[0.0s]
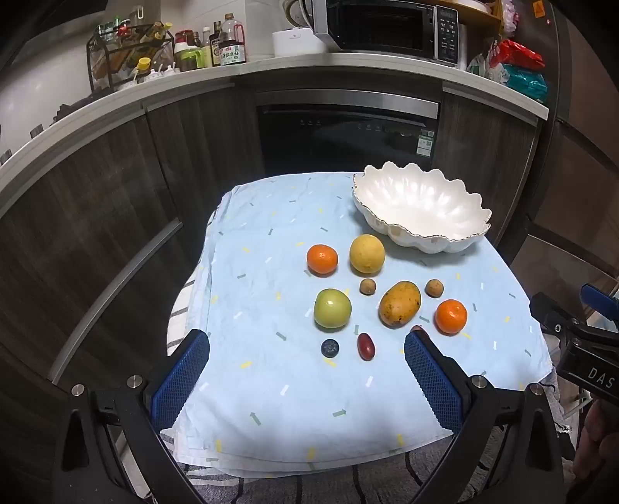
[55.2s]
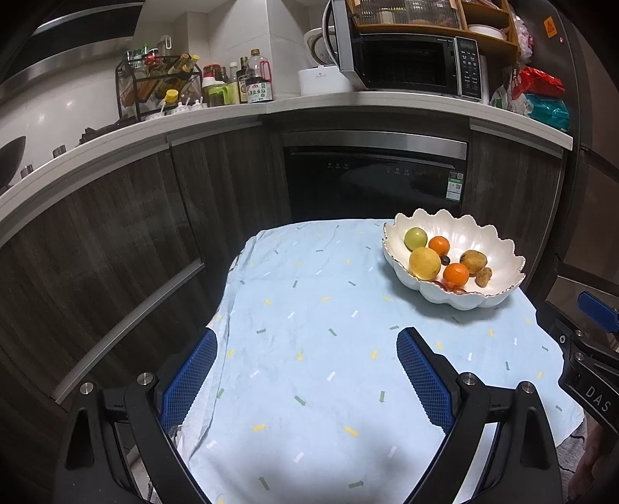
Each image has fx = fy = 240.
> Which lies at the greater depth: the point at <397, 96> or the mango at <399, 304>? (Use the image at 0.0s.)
the point at <397, 96>
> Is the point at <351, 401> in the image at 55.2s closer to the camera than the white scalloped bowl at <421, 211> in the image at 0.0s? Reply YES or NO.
YES
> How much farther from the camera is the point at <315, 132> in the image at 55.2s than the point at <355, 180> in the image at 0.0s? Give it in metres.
0.228 m
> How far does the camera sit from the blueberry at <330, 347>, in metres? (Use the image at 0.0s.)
0.261 m
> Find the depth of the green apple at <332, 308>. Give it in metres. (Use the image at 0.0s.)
0.267 m
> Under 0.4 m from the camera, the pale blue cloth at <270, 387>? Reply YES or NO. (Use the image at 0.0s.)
YES
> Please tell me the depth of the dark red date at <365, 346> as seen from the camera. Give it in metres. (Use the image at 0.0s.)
0.257 m
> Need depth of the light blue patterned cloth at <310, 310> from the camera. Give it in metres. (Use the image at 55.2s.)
0.360 m
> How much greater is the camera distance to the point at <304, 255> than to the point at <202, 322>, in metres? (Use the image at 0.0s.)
0.089 m
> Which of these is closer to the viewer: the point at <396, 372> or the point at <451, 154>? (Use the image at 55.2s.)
the point at <396, 372>
